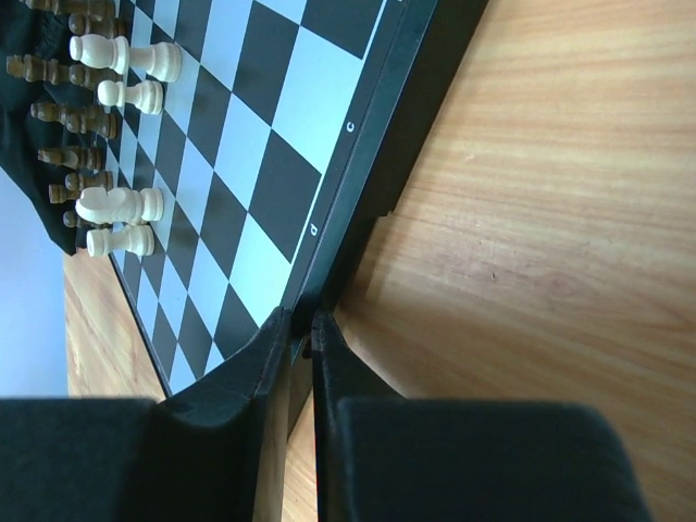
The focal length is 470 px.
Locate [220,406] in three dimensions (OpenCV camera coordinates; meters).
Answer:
(-0.020, 0.023, 0.072)

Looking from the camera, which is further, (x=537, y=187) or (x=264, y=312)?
(x=264, y=312)

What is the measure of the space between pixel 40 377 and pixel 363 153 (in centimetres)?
72.2

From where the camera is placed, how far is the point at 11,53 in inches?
15.04

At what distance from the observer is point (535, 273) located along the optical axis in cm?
10.2

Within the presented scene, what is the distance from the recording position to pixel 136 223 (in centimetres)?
24.4

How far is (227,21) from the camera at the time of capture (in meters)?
0.165

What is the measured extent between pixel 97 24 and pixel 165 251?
0.147m

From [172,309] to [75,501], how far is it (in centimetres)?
21.7

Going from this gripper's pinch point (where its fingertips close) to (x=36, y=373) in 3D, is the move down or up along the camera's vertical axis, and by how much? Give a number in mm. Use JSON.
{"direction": "down", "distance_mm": 143}

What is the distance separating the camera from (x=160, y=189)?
234 millimetres

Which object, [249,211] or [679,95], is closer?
[679,95]

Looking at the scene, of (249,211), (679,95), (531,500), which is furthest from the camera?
(249,211)

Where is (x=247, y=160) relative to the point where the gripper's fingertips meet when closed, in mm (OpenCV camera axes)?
(-21, -54, 13)

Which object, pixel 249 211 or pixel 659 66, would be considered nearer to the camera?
pixel 659 66

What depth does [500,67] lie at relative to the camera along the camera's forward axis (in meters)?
0.105

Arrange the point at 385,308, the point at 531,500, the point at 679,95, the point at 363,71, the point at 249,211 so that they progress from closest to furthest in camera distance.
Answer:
the point at 531,500
the point at 679,95
the point at 363,71
the point at 385,308
the point at 249,211

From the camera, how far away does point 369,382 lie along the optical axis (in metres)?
0.086

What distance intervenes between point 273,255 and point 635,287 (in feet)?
0.329

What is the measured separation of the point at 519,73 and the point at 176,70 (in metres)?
0.158

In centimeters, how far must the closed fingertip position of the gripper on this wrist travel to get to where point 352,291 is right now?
1.8

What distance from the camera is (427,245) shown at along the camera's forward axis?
0.408ft

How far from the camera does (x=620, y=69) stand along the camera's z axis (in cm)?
8.7

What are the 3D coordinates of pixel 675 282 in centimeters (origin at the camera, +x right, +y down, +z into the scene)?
(5.6, 0.4, 8.3)

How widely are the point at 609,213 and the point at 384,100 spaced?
5.5 cm

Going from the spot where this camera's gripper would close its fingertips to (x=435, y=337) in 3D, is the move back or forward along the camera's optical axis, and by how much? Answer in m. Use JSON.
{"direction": "back", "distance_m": 0.024}

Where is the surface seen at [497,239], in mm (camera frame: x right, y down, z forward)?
(34, -5, 109)
